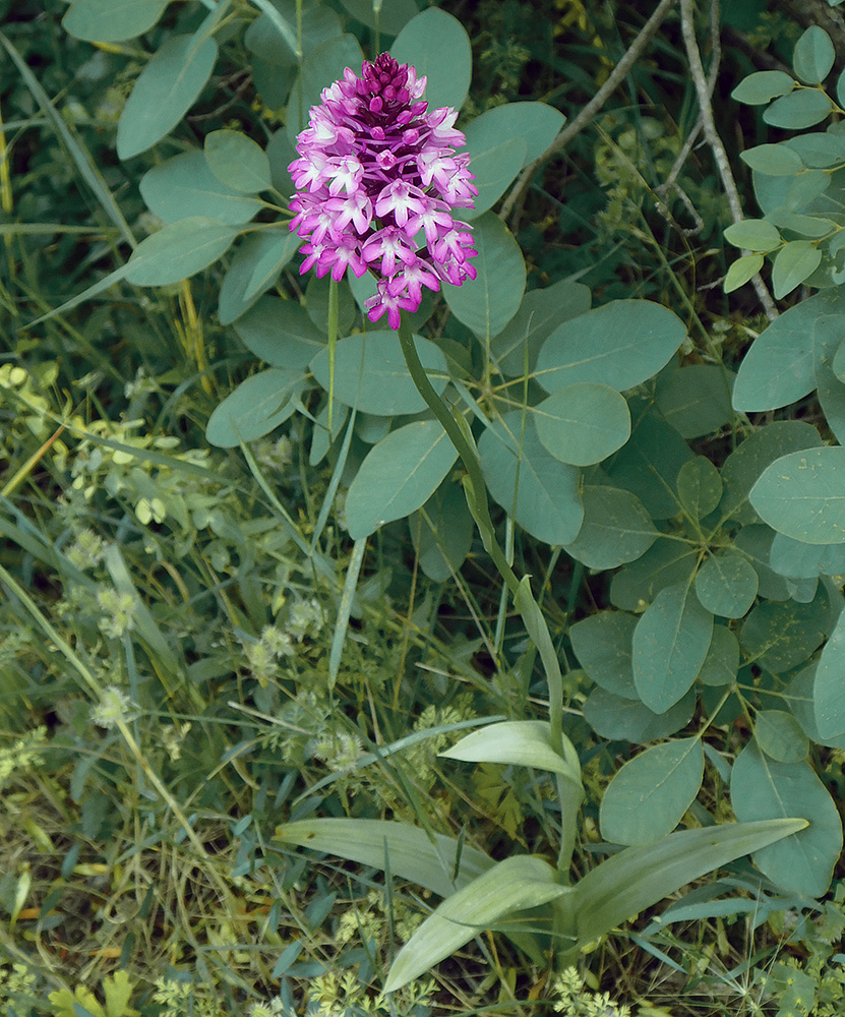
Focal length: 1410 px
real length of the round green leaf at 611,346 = 4.5 centimetres
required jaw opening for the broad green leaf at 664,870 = 1.5 centimetres
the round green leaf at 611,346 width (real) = 2.5 centimetres
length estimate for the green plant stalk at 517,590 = 15.4 centimetres
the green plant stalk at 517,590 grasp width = 0.4 centimetres
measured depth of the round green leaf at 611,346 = 41.2 centimetres
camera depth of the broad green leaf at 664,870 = 41.7 centimetres
